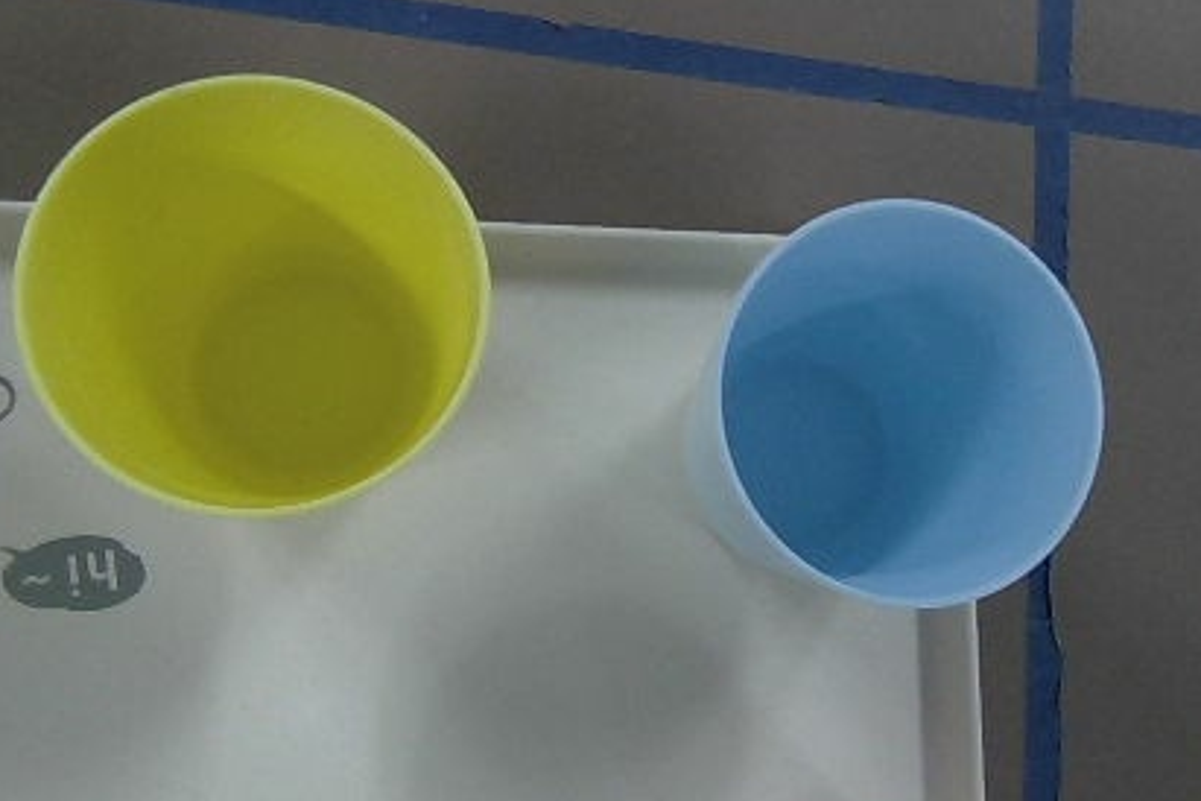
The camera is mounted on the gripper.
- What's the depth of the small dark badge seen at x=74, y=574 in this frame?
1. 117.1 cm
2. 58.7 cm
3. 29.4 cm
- 3.
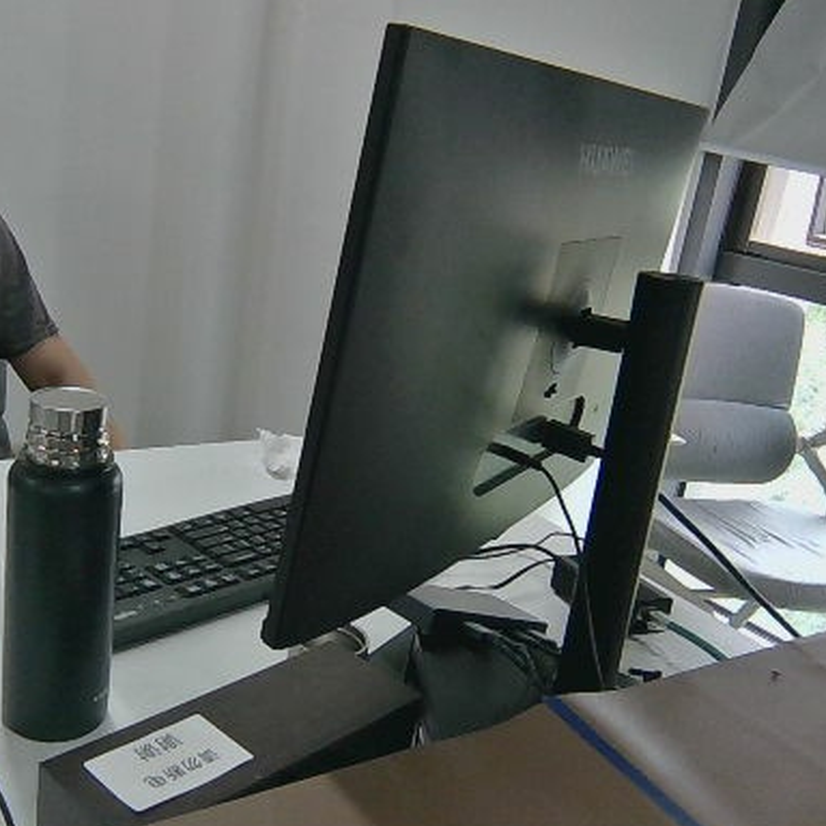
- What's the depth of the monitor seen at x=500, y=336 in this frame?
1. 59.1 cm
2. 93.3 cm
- 1.
